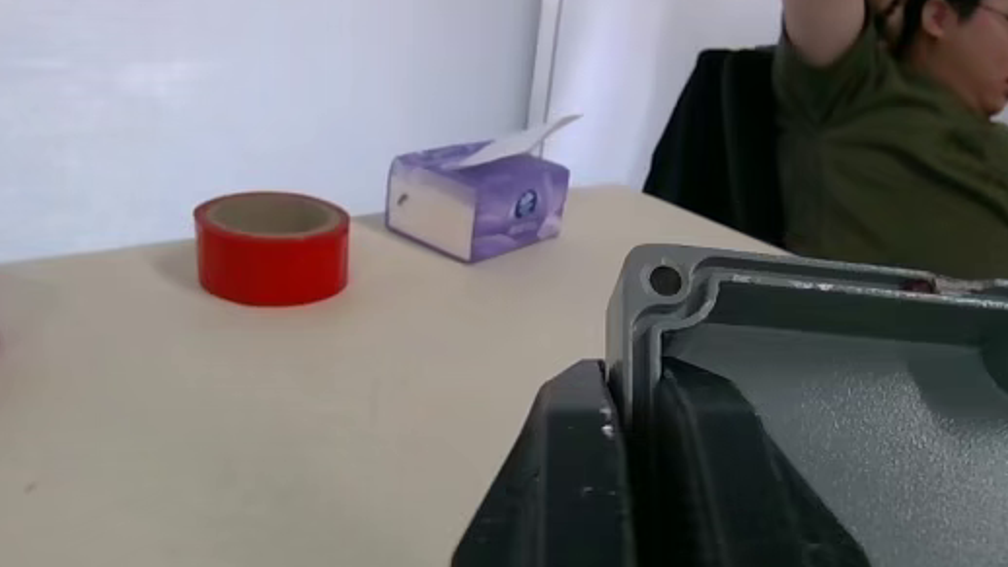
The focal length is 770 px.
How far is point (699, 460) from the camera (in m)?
0.07
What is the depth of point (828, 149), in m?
0.98
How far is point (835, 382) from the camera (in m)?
0.11
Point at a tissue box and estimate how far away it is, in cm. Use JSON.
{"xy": [485, 209], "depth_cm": 59.0}
